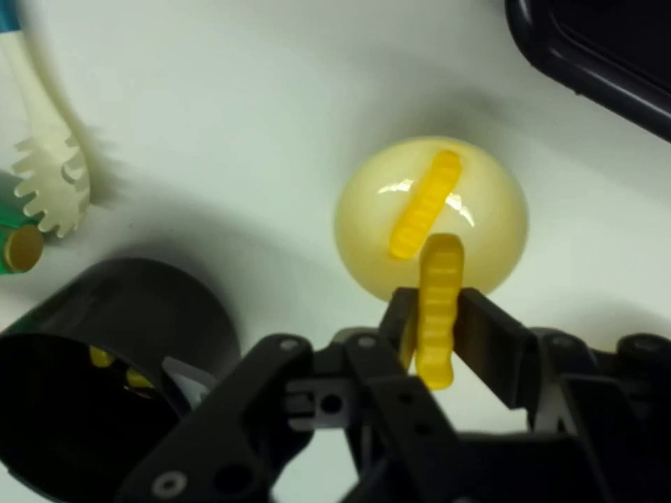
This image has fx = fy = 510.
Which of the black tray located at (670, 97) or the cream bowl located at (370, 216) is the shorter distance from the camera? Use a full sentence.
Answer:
Comparing the black tray located at (670, 97) and the cream bowl located at (370, 216), the smaller distance from the camera belongs to the black tray.
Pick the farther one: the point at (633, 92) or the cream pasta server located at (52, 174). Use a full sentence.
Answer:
Between the point at (633, 92) and the cream pasta server located at (52, 174), the object deeper in the scene is the cream pasta server located at (52, 174).
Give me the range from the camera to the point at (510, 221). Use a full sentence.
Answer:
From the lens, the point at (510, 221) is about 0.219 meters away.
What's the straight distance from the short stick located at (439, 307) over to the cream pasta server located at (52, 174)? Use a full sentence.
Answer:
Between the short stick located at (439, 307) and the cream pasta server located at (52, 174), the distance is 0.212 meters.
